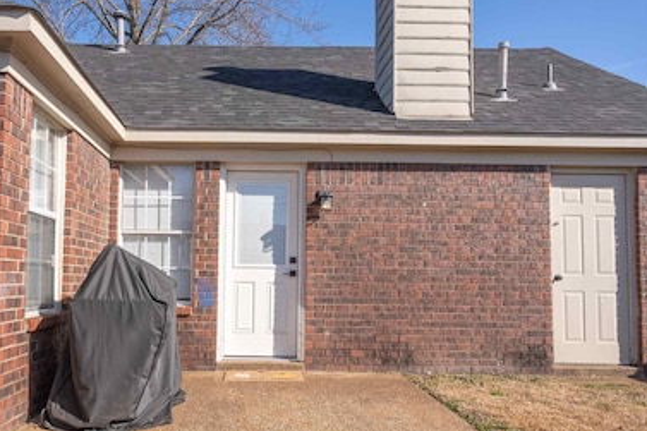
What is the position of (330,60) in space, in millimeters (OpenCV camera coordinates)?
(75, -2464, 9523)

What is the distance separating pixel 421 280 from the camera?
6698mm

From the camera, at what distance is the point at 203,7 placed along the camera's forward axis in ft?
52.3

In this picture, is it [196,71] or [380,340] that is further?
[196,71]

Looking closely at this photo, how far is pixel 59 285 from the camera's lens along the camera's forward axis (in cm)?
505

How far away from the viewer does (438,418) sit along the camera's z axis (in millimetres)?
4642

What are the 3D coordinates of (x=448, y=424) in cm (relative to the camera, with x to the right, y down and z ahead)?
(96, 162, 445)

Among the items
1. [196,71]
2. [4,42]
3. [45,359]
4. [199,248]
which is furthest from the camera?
[196,71]

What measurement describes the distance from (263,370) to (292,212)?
73.4 inches

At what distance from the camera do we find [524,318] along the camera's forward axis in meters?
6.75

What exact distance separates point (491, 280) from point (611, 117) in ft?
8.30

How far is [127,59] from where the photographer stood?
8.90 meters

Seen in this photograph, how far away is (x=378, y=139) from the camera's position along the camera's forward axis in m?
6.65

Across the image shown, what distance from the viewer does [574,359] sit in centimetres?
697

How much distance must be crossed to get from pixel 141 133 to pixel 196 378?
2.77m

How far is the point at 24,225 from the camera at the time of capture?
13.6ft

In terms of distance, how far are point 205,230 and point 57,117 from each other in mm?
2141

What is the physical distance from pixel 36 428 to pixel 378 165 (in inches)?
177

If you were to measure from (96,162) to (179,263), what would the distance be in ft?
4.82

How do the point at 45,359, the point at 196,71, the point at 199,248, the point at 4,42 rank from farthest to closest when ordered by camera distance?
the point at 196,71 → the point at 199,248 → the point at 45,359 → the point at 4,42

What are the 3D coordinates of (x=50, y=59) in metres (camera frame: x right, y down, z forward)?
(-2.04, -1.16, 4.17)

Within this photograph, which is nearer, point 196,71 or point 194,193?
point 194,193

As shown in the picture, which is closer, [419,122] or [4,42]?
[4,42]
